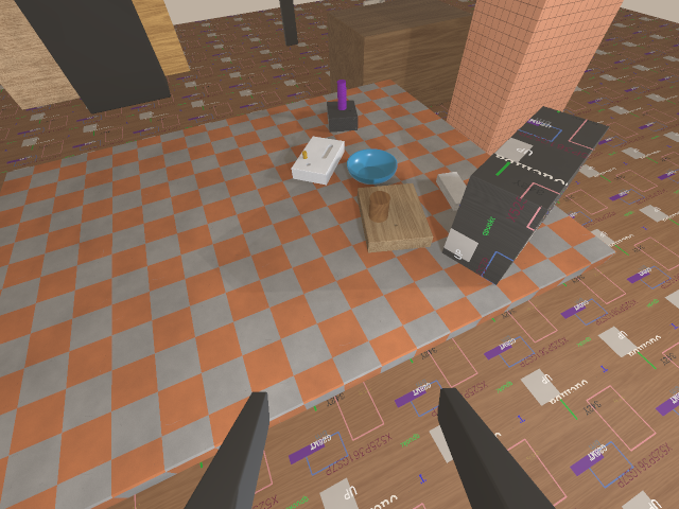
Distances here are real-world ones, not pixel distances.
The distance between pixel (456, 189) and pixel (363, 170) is 170 mm.
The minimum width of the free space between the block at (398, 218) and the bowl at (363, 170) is 13 mm.
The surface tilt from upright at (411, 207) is 90°.
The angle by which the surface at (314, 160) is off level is 1°.
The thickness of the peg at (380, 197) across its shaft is 29 mm.
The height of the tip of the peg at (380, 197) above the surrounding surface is 36 mm.
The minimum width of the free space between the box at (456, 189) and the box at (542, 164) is 12 mm.
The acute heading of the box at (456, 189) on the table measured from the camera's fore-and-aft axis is 9°.
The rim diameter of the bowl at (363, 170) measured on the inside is 86 mm.
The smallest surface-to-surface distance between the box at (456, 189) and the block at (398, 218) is 53 mm.
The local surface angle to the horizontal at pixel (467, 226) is 90°.
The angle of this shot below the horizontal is 52°.
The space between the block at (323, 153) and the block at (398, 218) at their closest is 65 mm.
